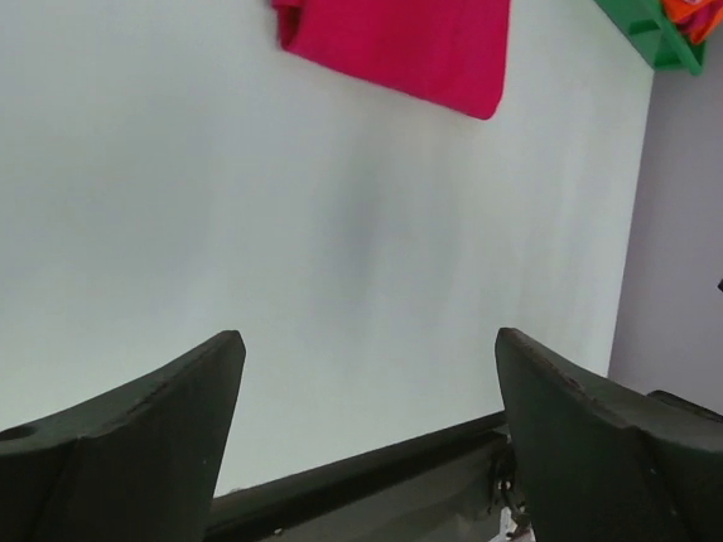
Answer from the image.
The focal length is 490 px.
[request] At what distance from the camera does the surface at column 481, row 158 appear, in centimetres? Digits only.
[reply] 43.6
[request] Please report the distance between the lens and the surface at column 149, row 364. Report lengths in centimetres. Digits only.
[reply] 25.2
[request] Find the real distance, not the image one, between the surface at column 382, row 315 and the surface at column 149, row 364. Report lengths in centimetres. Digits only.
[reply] 17.3
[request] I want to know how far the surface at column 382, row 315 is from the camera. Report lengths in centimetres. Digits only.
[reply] 37.2
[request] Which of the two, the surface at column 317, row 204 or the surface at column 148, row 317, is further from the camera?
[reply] surface at column 317, row 204
